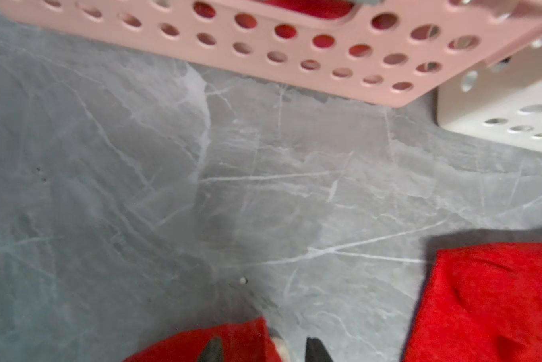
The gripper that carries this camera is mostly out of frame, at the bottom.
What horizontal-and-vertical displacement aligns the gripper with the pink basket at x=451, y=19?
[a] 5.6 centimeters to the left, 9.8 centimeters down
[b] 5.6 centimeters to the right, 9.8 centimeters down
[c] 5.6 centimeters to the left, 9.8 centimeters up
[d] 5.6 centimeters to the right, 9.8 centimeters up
d
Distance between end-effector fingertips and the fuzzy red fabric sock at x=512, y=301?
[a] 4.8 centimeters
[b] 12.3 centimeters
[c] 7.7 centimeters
b
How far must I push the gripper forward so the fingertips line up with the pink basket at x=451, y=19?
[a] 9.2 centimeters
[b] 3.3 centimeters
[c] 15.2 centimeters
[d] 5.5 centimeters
b
